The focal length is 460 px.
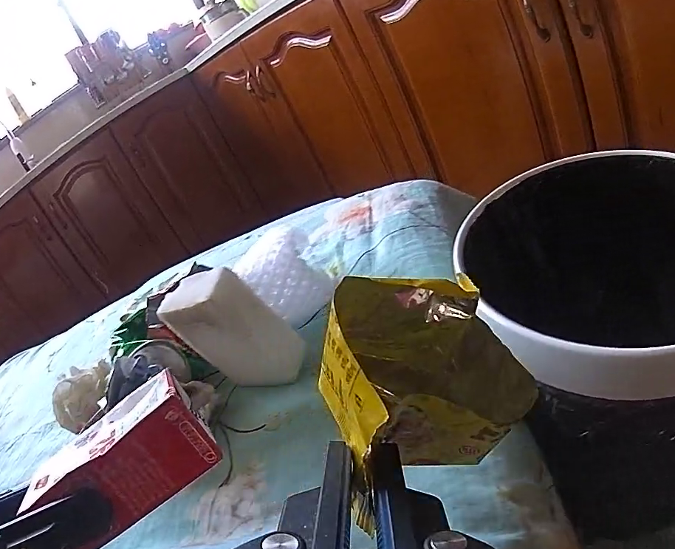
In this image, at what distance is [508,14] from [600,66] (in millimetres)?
160

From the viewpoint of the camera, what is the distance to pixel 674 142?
1.666 feet

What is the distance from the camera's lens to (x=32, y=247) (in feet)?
4.262

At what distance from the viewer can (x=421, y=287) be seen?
112 millimetres

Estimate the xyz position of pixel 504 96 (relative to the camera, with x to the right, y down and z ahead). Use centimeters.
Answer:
(27.6, -31.1, 69.9)

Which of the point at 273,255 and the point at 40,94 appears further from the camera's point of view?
the point at 40,94

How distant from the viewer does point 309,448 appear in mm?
212

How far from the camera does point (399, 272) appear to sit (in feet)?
0.982

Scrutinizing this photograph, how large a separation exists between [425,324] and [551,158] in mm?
723

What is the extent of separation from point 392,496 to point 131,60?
203.4 cm

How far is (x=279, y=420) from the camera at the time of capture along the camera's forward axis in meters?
0.237

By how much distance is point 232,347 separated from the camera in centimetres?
24.7

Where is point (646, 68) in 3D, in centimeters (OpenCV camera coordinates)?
(41.6, -30.4, 47.7)

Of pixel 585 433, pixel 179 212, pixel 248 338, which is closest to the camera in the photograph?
pixel 585 433

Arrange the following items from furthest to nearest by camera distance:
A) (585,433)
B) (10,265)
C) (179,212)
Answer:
(179,212) → (10,265) → (585,433)

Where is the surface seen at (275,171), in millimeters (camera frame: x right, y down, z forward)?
(-210, -349, 1504)

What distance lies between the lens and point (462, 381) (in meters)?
0.105

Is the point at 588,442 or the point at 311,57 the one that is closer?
the point at 588,442

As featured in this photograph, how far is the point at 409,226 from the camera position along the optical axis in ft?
1.163

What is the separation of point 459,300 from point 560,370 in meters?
0.093

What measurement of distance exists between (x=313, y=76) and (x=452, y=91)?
39.5cm

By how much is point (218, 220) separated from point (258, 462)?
4.971ft

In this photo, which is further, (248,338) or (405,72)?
(405,72)
